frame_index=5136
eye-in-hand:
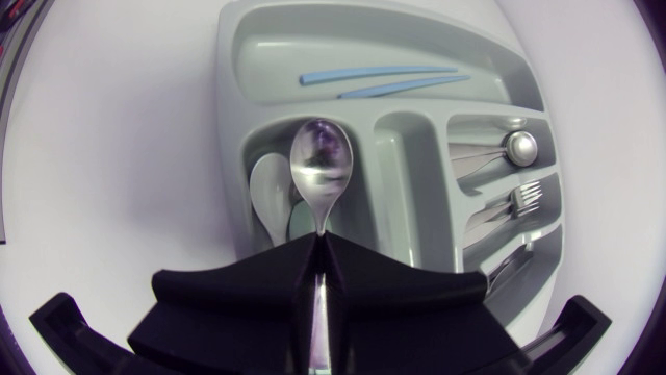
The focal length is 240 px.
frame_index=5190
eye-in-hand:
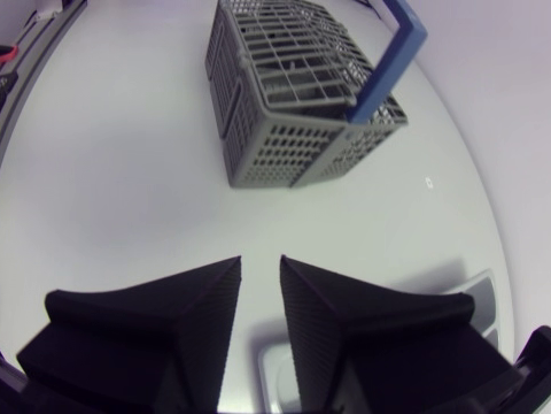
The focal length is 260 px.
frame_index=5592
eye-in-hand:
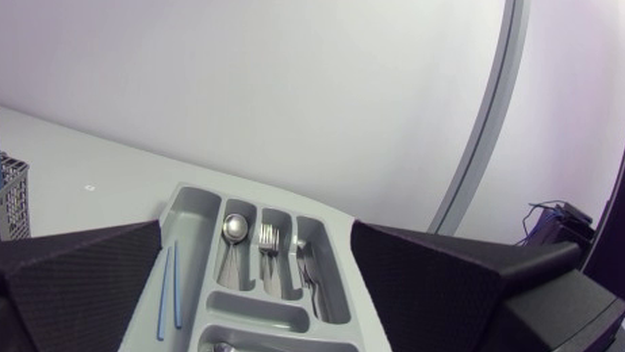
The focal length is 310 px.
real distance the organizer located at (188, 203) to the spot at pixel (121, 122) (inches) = 14.7
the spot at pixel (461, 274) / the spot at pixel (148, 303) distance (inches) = 14.4
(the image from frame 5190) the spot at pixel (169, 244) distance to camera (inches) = 8.6
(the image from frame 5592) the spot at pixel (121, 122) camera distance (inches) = 27.0
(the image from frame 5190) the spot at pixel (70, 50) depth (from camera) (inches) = 9.9
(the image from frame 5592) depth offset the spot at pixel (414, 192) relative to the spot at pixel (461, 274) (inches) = 35.1
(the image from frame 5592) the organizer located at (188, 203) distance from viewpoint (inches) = 20.5
